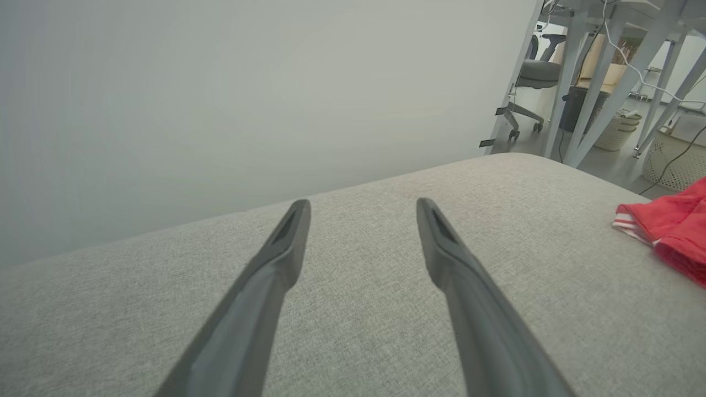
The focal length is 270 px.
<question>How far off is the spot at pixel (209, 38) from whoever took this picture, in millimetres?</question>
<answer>365 mm</answer>
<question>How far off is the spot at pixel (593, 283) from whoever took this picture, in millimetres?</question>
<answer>223 mm</answer>
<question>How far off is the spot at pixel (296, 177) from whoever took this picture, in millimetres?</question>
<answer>539 mm</answer>
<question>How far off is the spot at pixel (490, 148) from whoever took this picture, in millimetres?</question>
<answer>802 mm</answer>
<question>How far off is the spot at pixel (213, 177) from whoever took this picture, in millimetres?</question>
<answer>466 mm</answer>
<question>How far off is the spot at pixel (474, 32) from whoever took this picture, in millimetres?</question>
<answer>564 mm</answer>
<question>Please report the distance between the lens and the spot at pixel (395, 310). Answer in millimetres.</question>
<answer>188 mm</answer>
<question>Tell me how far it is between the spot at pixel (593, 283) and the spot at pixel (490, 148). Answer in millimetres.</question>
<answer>647 mm</answer>
